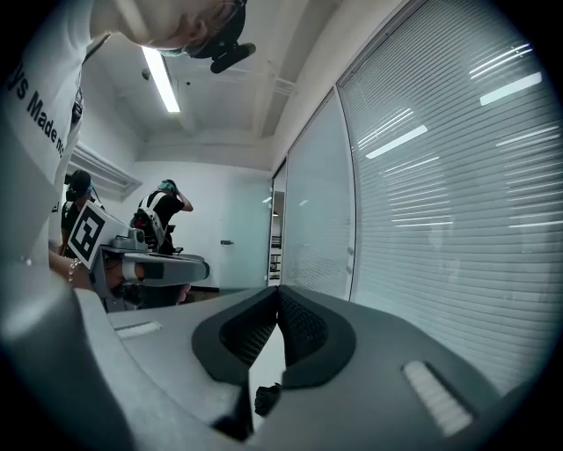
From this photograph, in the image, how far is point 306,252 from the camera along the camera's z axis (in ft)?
3.671

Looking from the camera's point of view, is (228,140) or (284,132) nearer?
(284,132)

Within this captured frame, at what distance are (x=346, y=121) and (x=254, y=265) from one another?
8.280ft

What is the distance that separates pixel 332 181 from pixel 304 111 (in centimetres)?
110.4

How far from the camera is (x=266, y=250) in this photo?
2.592 m

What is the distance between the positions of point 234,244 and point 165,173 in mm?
2078

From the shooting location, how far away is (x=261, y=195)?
8.776 ft

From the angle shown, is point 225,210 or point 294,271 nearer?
point 294,271

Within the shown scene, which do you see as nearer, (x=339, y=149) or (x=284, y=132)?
(x=339, y=149)

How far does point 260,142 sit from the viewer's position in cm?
284.2

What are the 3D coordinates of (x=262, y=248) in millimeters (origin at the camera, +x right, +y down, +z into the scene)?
(-364, 509, 2571)

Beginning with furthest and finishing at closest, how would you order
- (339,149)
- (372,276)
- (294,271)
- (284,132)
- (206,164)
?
(206,164) > (284,132) > (294,271) > (339,149) > (372,276)

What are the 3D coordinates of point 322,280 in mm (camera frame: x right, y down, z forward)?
(288, 402, 863)

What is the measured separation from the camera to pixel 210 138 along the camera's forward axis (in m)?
2.493

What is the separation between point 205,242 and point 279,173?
1.935 m

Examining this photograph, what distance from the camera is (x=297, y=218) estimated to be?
1.354m

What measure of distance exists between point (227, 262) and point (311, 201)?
6.655 feet

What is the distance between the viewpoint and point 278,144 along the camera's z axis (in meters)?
2.428

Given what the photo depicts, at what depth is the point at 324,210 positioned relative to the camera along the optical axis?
92.6cm

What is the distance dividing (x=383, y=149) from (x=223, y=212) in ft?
8.219

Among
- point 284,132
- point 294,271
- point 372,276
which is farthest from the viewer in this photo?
point 284,132

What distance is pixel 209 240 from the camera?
231.4cm

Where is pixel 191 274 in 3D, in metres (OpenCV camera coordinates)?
(-0.110, 0.063, 0.139)
